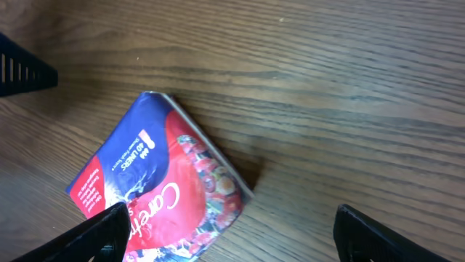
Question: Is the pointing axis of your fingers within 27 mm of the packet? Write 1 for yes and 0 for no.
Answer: 0

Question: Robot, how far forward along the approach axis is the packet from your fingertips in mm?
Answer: 73 mm

